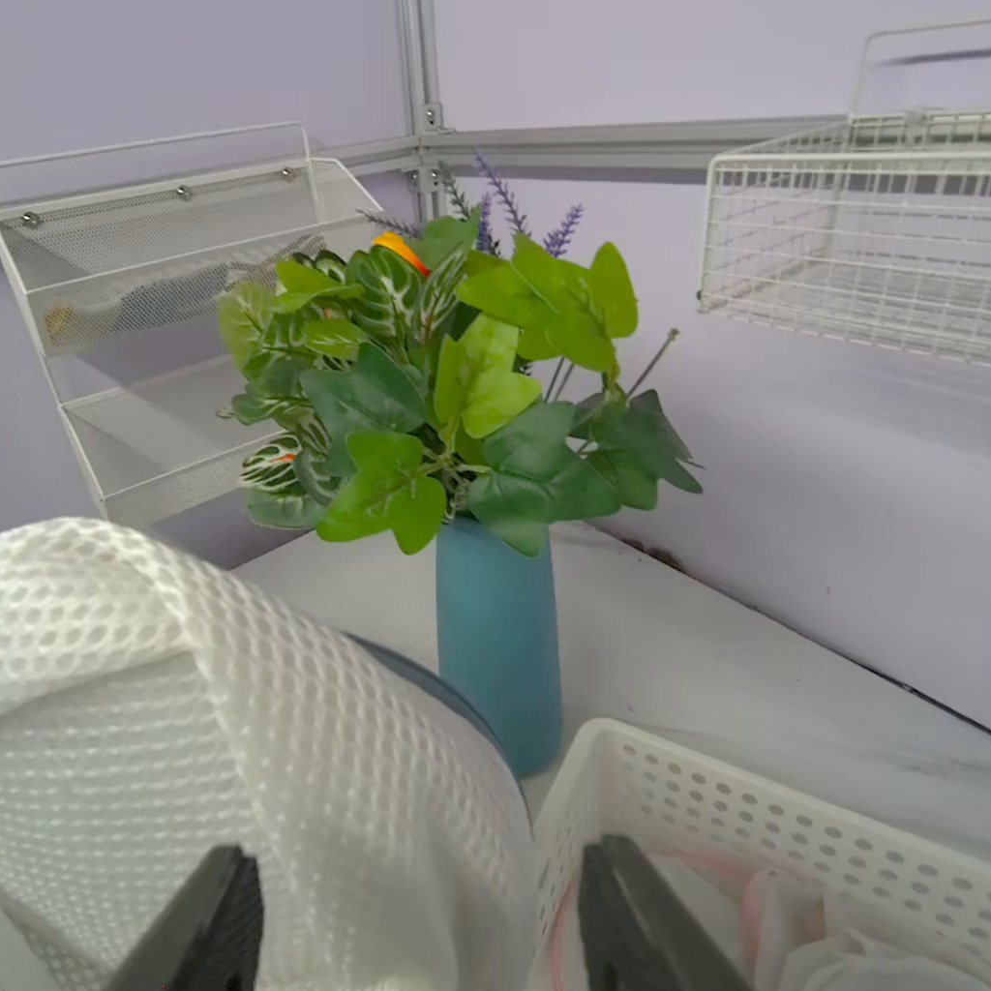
Input: For the blue vase at (x=498, y=635), what's the left/right correction for the gripper?
a. left: 55 mm
b. right: 55 mm
Output: b
